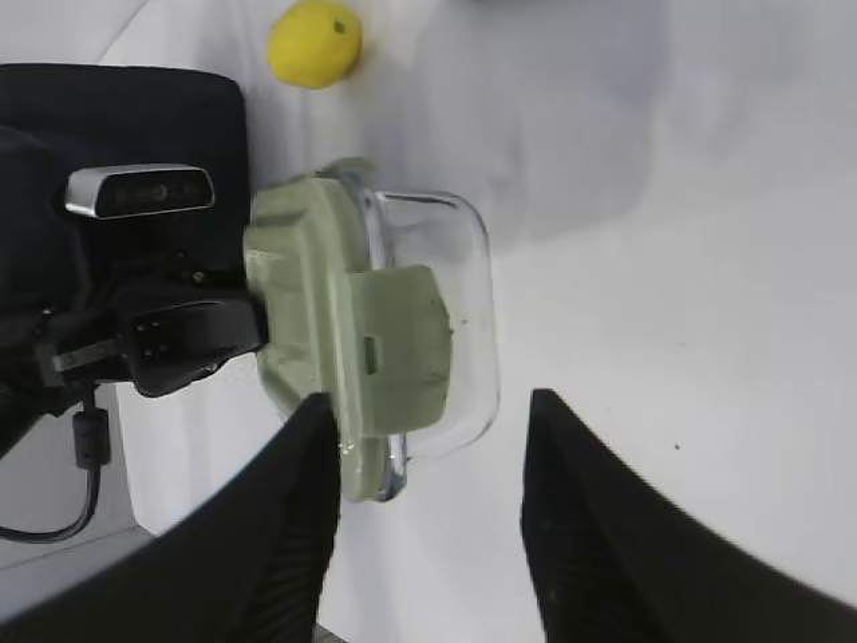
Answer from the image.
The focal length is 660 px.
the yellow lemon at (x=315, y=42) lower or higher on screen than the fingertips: higher
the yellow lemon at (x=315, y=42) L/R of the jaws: left
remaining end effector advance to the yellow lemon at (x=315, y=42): 328 millimetres
